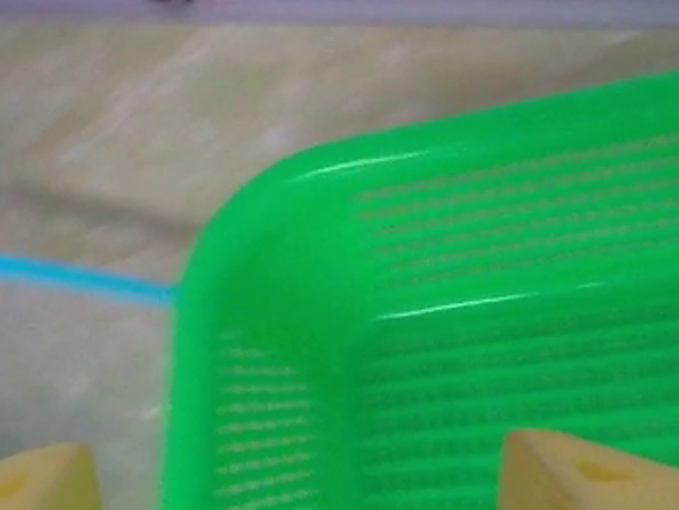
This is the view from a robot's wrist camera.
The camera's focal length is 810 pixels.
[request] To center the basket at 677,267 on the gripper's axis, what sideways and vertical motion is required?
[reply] right 16.4 centimeters, down 10.9 centimeters
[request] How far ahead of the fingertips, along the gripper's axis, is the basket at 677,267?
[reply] 21.7 centimeters
